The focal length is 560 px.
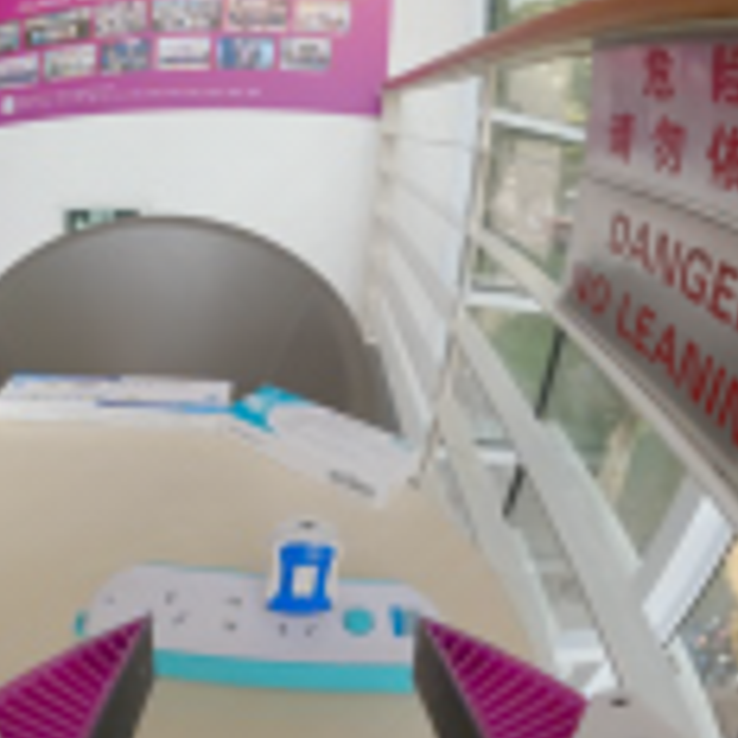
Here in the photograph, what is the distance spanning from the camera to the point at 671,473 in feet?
7.17

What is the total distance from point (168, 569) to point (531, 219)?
7.632ft

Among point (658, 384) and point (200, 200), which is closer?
point (658, 384)

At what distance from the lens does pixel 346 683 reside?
0.25 metres

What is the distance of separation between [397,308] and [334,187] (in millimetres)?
714

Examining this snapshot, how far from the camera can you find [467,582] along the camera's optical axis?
1.133ft

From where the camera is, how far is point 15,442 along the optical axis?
402 millimetres

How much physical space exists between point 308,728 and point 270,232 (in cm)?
210.9

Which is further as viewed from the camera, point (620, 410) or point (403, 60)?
point (620, 410)

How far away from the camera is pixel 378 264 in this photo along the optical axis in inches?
80.14

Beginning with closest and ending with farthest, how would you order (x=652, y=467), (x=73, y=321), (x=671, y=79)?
(x=671, y=79)
(x=73, y=321)
(x=652, y=467)

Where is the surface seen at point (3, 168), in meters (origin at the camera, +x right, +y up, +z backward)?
(-1.519, 0.913, -1.902)

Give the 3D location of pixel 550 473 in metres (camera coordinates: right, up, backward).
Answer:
(0.215, -0.117, -0.621)

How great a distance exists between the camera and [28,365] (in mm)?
922

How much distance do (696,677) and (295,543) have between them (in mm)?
2012

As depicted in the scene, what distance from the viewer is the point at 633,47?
40.9cm

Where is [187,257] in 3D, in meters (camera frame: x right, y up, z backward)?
(-0.354, 0.228, -1.055)

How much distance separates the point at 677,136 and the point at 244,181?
1.94m

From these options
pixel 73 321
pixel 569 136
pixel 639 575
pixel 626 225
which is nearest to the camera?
pixel 626 225

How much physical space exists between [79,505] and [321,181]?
194.7cm

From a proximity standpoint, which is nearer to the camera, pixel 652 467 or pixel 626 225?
pixel 626 225

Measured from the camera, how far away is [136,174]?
201.3cm

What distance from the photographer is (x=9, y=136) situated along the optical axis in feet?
6.05
